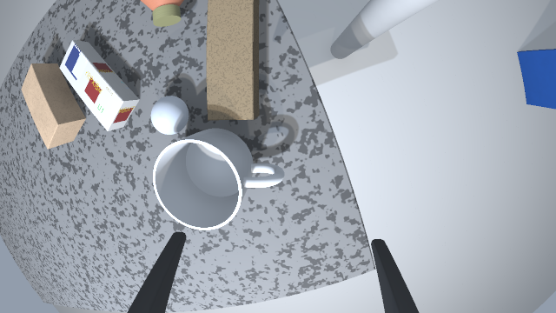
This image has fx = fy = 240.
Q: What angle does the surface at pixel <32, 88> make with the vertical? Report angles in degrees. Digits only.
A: 90
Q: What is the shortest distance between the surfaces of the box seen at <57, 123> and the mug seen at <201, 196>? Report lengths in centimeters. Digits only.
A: 17.7
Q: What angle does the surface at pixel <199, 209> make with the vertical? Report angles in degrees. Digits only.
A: 1
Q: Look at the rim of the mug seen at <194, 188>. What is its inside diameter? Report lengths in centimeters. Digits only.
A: 8.3
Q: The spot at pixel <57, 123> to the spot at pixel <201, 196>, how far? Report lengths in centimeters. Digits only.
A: 22.3
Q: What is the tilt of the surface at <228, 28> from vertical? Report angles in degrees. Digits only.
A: 90
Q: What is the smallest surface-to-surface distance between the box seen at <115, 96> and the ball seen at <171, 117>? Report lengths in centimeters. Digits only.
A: 3.8
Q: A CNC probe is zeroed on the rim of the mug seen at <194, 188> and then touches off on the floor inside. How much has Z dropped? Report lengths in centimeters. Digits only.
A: 7.0
